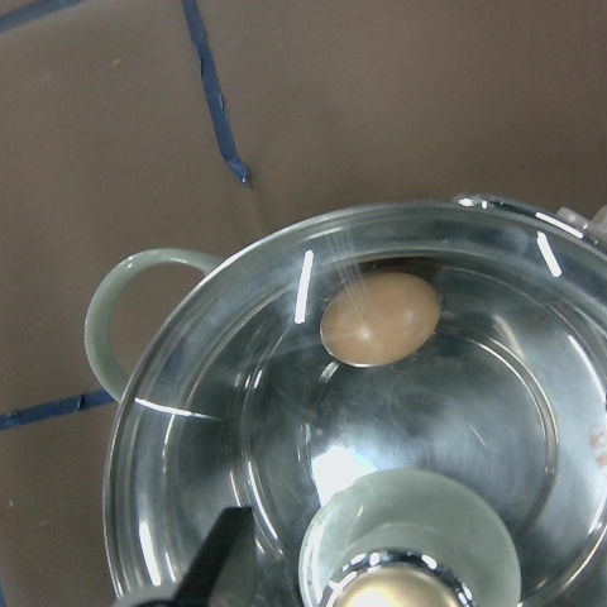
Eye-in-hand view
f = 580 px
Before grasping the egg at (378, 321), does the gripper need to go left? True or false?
true

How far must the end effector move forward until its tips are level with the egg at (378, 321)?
about 0.114 m

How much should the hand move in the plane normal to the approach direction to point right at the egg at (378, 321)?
left: 0.016 m, up: 0.040 m

